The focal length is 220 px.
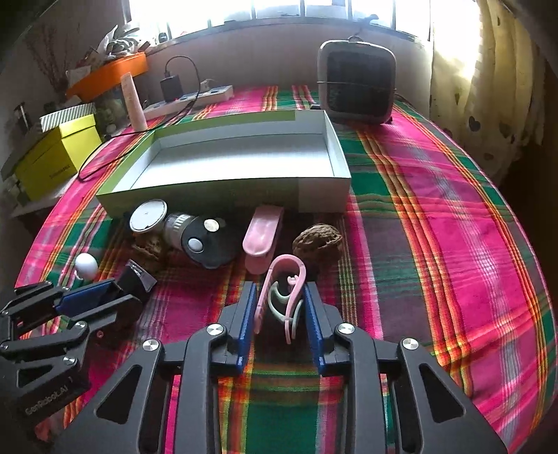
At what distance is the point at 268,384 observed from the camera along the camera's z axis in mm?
95

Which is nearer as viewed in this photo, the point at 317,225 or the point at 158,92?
the point at 317,225

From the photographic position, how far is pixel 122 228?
179mm

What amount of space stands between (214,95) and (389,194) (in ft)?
1.415

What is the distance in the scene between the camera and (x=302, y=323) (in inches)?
4.58

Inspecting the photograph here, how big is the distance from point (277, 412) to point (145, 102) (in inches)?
26.45

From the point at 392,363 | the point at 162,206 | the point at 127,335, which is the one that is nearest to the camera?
the point at 392,363

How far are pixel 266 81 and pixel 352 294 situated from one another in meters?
0.637

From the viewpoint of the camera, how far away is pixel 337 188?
145 millimetres

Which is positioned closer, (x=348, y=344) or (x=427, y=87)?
(x=348, y=344)

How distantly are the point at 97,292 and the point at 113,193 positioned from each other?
0.099 m

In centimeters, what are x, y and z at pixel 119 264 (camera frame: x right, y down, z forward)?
(-13.9, 2.7, 15.1)

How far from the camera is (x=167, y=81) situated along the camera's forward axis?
0.376 m

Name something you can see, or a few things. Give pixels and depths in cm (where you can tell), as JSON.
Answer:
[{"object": "cream tube", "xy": [134, 101], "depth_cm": 31.1}, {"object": "yellow box", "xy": [56, 157]}, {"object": "curtain", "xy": [488, 70]}, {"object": "grey heater", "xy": [357, 84], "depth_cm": 23.5}, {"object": "walnut", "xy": [317, 241], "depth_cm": 12.4}, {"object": "black round lid", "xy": [209, 241], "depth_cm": 13.8}]

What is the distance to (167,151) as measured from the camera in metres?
0.266

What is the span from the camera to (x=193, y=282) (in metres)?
0.139

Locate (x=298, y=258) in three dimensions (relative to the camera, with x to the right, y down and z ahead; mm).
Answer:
(12, 14, 123)

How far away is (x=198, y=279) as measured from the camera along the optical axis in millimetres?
140
